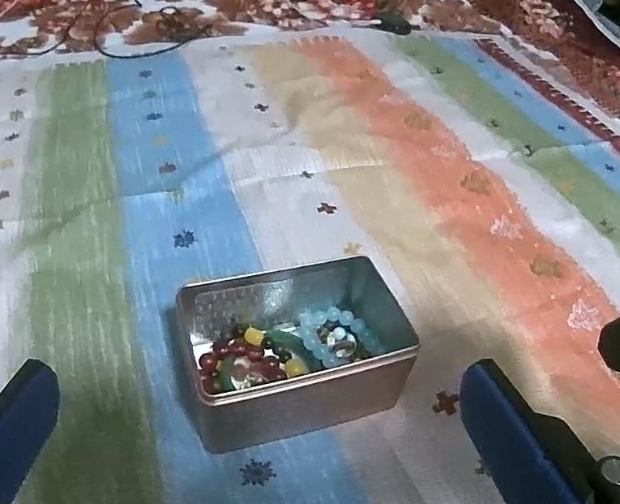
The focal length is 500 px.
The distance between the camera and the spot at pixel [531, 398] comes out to 35.5 centimeters.
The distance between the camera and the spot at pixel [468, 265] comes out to 46.3 centimeters.
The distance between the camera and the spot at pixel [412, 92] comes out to 72.3 centimeters.
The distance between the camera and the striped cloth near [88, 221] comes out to 44.5 centimeters.
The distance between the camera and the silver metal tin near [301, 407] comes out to 29.8 centimeters.
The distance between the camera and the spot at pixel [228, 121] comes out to 60.5 centimeters.
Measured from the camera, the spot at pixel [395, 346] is 34.3 centimeters away.
